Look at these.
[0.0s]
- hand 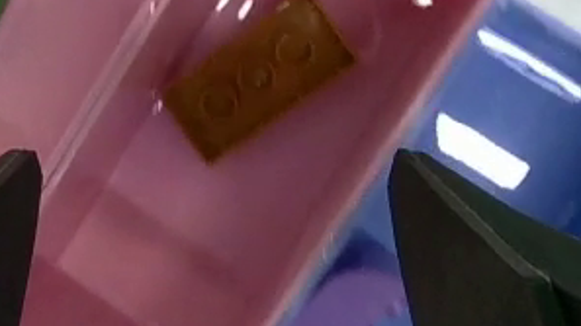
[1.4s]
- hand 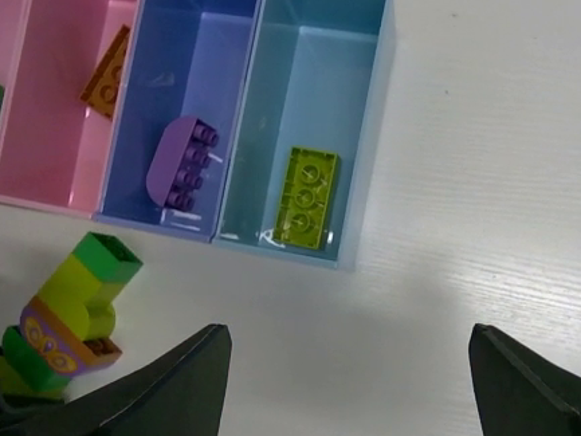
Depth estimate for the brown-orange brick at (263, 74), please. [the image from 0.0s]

26.4 centimeters

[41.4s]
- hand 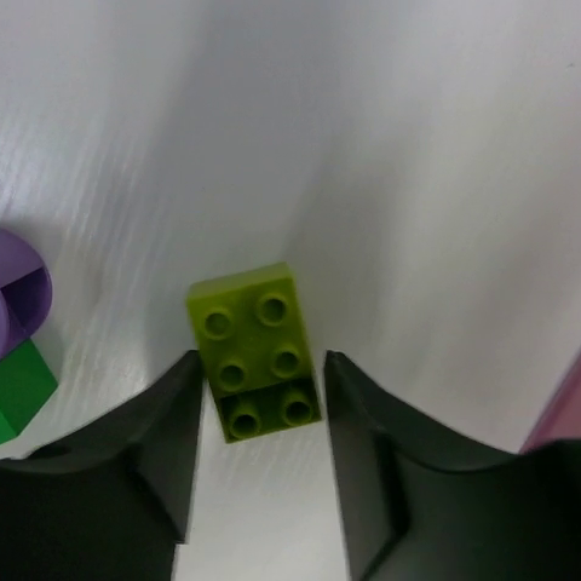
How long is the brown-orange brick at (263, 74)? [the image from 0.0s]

6.3 centimeters

